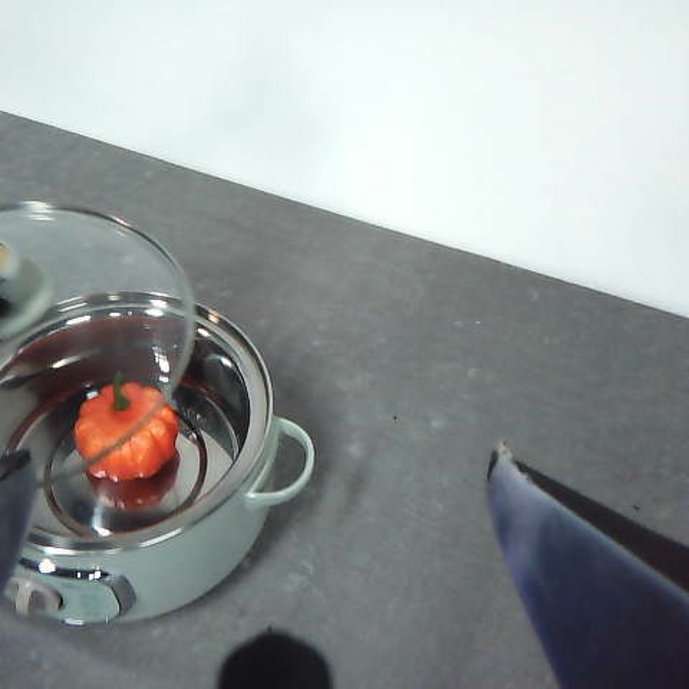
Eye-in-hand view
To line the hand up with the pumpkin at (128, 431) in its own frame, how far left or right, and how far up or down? 10.1 cm left, 16.5 cm down.
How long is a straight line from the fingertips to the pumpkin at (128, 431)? 36.7 cm.
